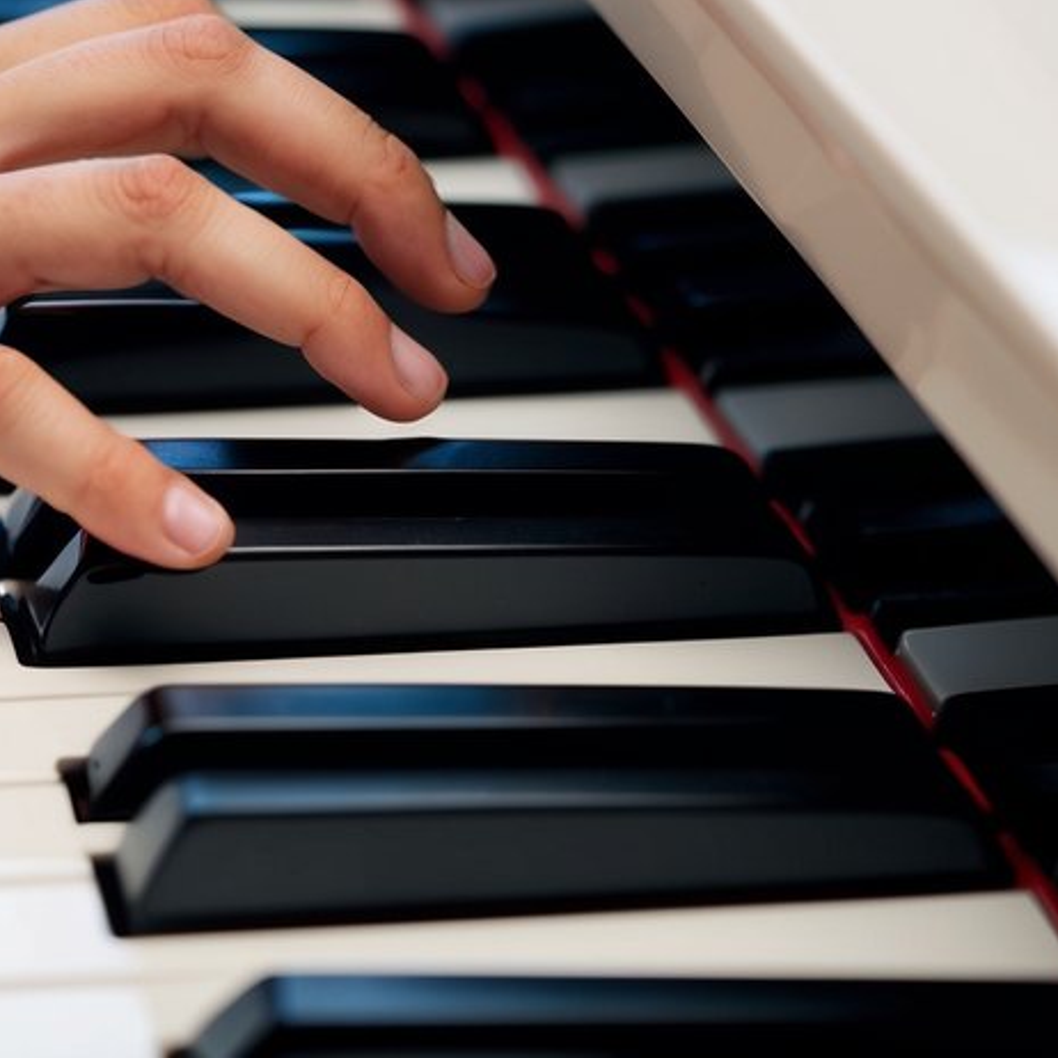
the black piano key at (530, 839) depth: 17.5 inches
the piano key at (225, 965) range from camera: 17.1 inches
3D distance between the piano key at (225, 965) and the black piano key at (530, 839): 1.4 inches
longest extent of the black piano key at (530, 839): 3.6 inches
